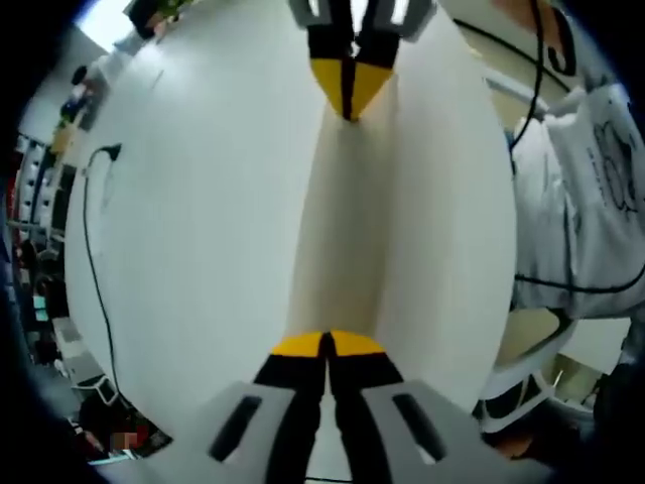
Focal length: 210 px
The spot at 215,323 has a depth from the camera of 17 centimeters.
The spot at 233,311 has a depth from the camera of 16 centimeters.
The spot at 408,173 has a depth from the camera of 15 centimeters.
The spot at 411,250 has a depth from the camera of 15 centimeters.
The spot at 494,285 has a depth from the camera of 14 centimeters.
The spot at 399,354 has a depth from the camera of 14 centimeters.
